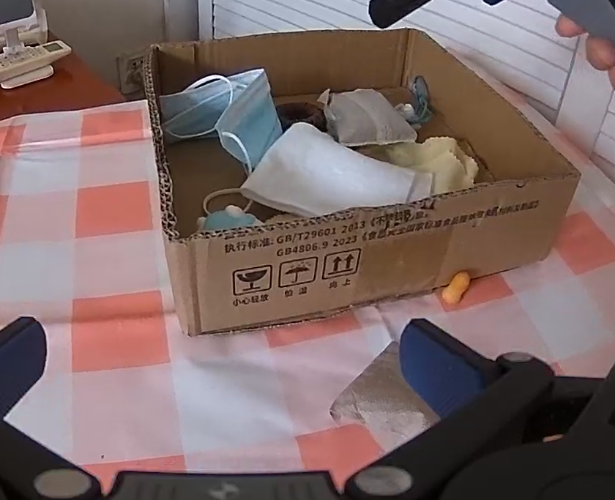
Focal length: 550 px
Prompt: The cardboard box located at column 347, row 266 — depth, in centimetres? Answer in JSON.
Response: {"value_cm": 29.2}

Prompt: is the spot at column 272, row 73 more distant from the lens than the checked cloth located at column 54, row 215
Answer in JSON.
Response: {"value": true}

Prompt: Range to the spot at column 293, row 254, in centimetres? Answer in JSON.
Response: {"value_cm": 27.2}

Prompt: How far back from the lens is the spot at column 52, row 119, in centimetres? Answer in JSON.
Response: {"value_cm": 44.8}

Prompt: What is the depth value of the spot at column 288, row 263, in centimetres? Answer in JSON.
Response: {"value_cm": 27.5}

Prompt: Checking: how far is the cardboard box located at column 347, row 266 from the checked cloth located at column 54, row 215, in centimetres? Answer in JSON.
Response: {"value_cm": 21.4}

